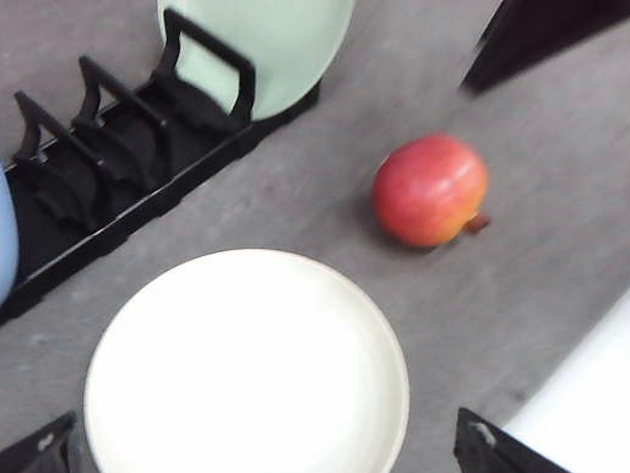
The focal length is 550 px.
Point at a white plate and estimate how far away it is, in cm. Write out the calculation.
Position in the image: (246, 389)
Opposite edges: (85, 401), (407, 401)
Span in pixels = 407 - 85 = 322 px
Physical span ≈ 20.7 cm
Depth = focal length × physical span / span in pixels = 550 × 20.7 / 322 = 35.4 cm
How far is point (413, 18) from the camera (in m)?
0.595
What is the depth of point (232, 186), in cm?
47.6
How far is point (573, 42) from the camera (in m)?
0.193
